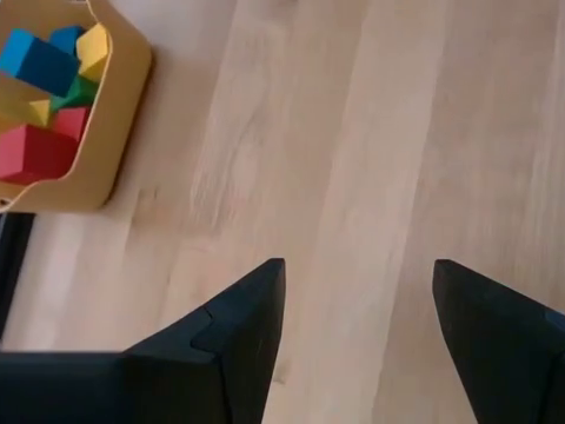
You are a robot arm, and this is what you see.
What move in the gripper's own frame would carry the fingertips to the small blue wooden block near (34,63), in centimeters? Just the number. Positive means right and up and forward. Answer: -19.1, +6.5, +15.6
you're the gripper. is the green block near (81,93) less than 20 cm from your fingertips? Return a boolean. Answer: false
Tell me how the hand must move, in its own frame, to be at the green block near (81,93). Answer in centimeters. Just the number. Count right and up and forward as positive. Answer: -17.4, +4.6, +17.0
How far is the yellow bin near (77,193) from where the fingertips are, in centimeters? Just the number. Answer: 21.6
